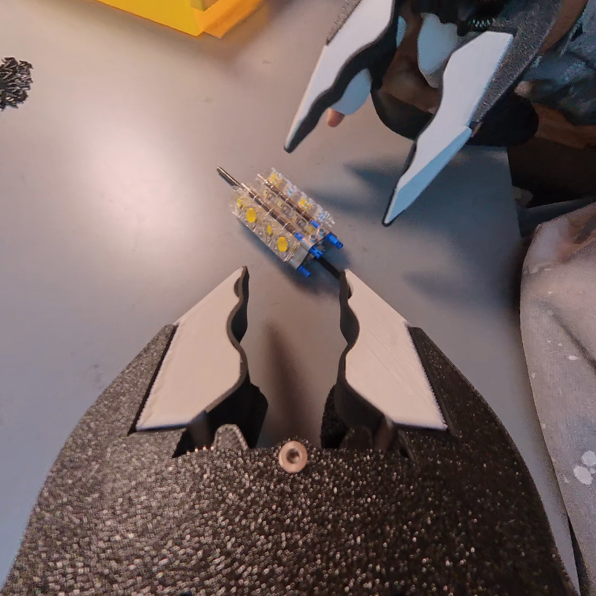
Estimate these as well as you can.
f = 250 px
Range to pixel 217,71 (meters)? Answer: 0.269 m.
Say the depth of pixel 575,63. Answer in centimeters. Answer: 18.2 cm.
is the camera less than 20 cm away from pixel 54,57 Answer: No.
